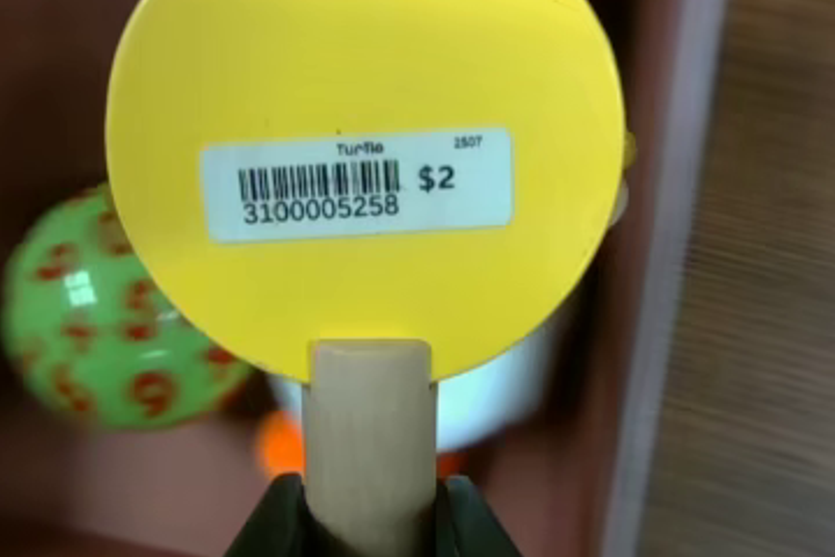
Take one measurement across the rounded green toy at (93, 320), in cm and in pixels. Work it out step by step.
Actual span ≈ 5.8 cm
Opposite edges: (28, 236), (175, 424)
Span in pixels = √((175 - 28)² + (424 - 236)²) = 239 px
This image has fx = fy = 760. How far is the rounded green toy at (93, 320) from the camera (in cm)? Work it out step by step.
Distance from the camera = focal length × actual span / span in pixels = 760 × 5.8 / 239 = 18.4 cm
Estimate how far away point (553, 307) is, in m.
0.073
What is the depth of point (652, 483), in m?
0.218
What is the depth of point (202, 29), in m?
0.069
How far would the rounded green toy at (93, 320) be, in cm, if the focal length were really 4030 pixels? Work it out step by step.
Distance from the camera = focal length × actual span / span in pixels = 4030 × 5.8 / 239 = 97.8 cm
